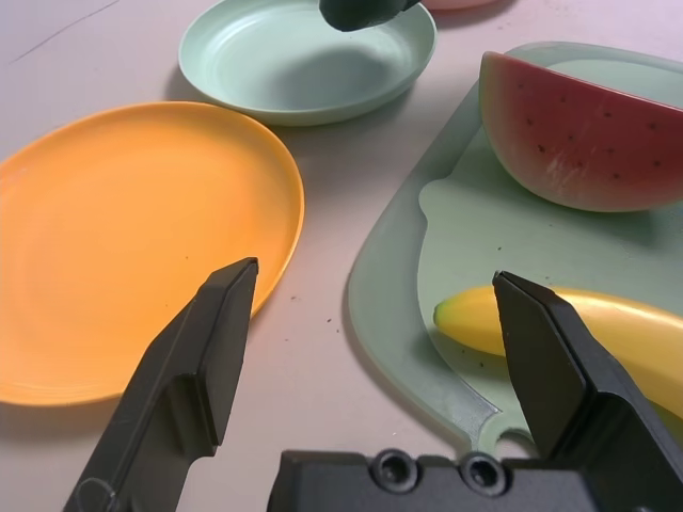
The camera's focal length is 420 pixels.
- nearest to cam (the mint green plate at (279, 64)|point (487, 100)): point (487, 100)
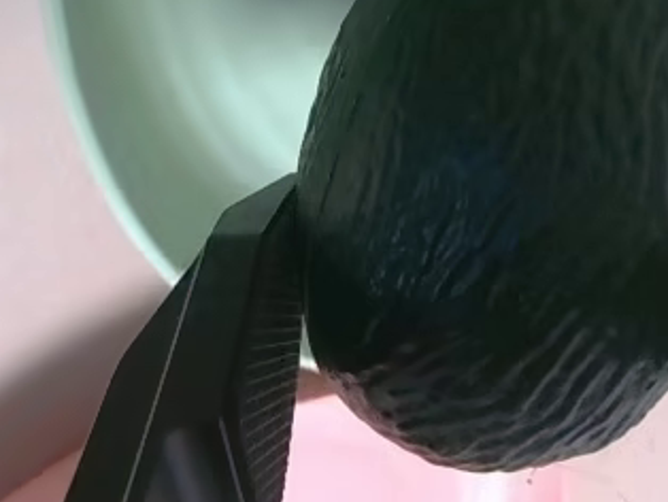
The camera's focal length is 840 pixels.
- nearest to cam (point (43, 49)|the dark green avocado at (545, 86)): the dark green avocado at (545, 86)
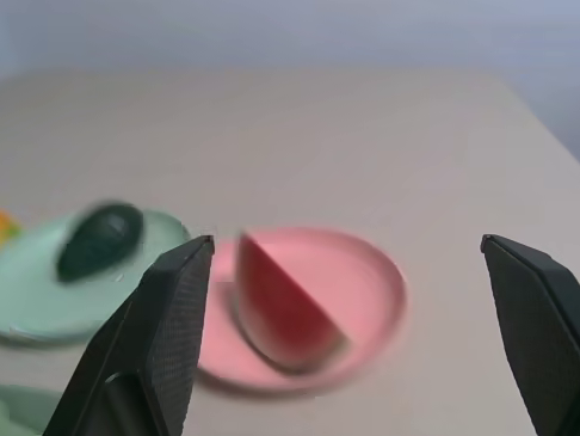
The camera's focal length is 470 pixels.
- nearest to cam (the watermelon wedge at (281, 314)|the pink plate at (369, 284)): the watermelon wedge
